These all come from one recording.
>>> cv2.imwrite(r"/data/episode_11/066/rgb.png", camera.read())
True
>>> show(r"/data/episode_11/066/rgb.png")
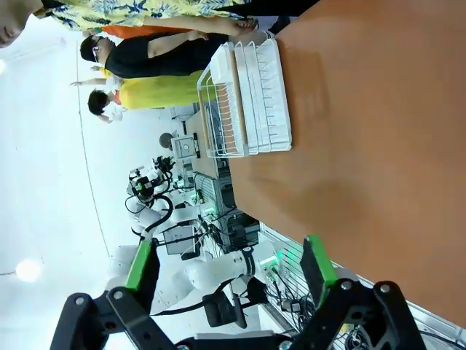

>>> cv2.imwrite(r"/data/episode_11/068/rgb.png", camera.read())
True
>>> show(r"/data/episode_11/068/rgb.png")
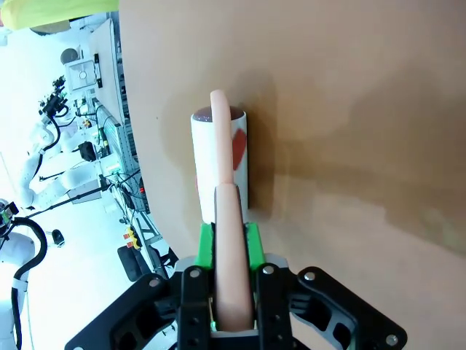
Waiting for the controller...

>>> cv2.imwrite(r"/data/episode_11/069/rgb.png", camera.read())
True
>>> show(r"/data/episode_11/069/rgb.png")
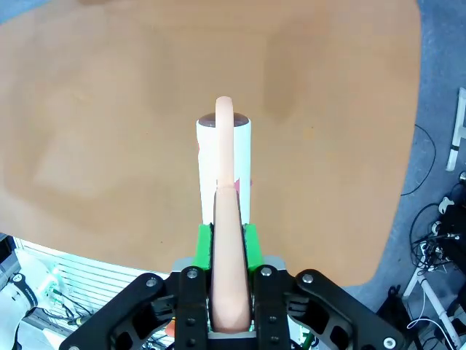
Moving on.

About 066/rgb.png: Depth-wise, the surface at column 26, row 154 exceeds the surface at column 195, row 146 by one hundred three centimetres.
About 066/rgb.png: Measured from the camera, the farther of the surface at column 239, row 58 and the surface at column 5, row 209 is the surface at column 5, row 209.
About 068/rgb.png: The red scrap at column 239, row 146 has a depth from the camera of twenty-one centimetres.
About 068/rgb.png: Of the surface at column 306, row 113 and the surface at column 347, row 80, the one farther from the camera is the surface at column 306, row 113.
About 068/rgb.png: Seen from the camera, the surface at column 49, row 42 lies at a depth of three hundred five centimetres.
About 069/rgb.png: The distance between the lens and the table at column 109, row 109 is forty-three centimetres.
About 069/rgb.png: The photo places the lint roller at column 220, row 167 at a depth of seventeen centimetres.
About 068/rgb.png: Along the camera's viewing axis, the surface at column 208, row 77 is twenty-four centimetres out.
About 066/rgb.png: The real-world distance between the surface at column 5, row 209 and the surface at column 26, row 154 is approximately one hundred eight centimetres.
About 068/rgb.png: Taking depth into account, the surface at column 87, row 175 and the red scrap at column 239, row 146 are one hundred fifty centimetres apart.
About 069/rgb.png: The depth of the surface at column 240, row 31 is thirty-six centimetres.
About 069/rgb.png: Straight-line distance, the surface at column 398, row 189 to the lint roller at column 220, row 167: thirty-nine centimetres.
